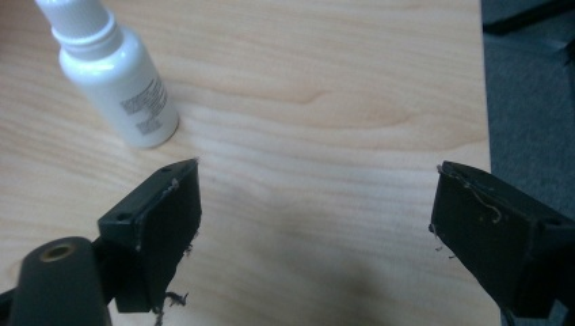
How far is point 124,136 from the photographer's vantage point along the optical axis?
140 millimetres

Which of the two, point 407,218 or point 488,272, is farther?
point 407,218

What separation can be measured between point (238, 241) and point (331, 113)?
8.4cm

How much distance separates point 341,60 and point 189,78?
9.2cm

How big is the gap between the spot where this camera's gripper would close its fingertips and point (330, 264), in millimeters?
40

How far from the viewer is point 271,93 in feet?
0.553

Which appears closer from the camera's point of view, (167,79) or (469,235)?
(469,235)

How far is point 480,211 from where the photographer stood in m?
0.075

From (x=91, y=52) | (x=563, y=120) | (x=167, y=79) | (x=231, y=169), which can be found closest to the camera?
(x=91, y=52)

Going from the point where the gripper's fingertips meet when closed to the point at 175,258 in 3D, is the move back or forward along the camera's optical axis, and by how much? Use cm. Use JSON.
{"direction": "back", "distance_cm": 3.2}

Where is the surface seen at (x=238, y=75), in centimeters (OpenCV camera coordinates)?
(-2.9, -5.1, 17.4)

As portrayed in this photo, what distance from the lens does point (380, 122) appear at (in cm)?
16.1

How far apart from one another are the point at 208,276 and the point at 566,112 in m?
1.239

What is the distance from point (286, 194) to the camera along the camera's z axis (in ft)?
0.458

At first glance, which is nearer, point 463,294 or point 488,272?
point 488,272

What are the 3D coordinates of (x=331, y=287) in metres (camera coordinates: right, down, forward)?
(0.018, 0.051, 0.121)

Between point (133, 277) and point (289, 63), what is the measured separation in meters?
0.148

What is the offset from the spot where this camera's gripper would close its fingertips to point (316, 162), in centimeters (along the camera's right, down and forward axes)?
(0.6, -0.7, 3.6)

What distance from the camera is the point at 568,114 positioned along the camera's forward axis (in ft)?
3.029

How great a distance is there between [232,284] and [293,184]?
0.052 m

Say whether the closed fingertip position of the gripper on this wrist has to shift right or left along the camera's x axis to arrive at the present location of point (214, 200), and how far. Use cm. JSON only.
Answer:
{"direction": "left", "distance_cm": 4.2}

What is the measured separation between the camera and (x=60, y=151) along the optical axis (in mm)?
146

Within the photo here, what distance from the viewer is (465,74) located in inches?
7.12

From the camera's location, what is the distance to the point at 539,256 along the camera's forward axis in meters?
0.062

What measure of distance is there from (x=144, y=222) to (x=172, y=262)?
0.064ft

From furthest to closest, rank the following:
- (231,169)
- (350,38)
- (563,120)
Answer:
1. (563,120)
2. (350,38)
3. (231,169)

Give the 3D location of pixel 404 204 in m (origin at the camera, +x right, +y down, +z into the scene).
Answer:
(0.056, 0.020, 0.139)
